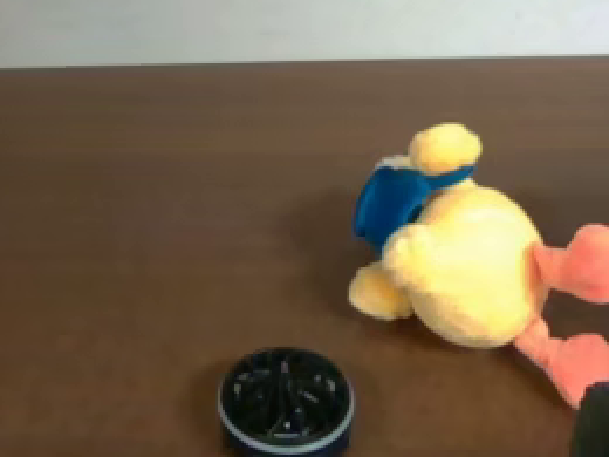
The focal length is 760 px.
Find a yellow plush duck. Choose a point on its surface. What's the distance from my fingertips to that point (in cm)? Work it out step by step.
Where the fingertips would meet: pixel (210, 428), depth ≈ 9.5 cm
Yellow plush duck: pixel (467, 270), depth ≈ 30.5 cm
Ahead = object depth - fingertip depth = 30.5 - 9.5 = 21.0 cm
Right of the fingertips ≈ 10.1 cm
Down from the fingertips ≈ 1.1 cm
Total distance = √(ahead² + right² + down²) = √(21.0² + 10.1² + 1.1²) = 23.3 cm
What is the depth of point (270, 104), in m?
0.56
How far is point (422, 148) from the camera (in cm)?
34.7
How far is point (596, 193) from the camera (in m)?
0.43
